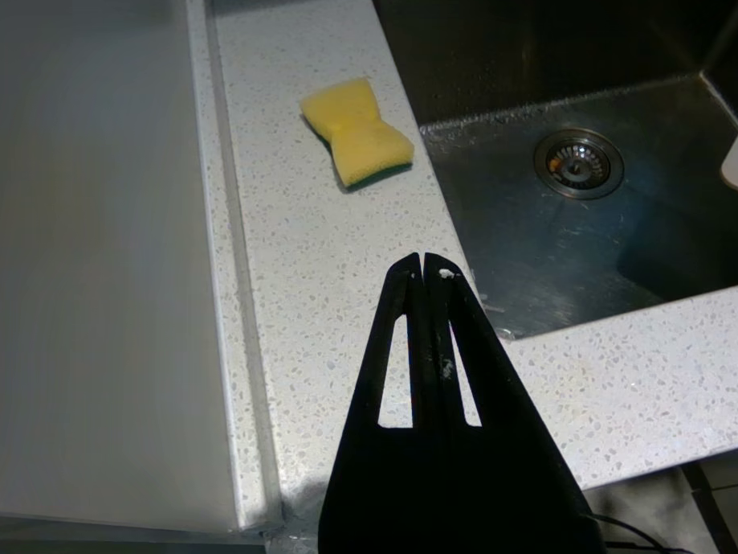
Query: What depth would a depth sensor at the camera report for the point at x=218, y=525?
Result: Around 24.3 cm
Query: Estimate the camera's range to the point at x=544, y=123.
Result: Around 71.3 cm
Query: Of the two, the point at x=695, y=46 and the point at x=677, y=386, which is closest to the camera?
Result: The point at x=677, y=386
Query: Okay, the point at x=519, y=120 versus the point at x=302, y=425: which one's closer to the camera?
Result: The point at x=302, y=425
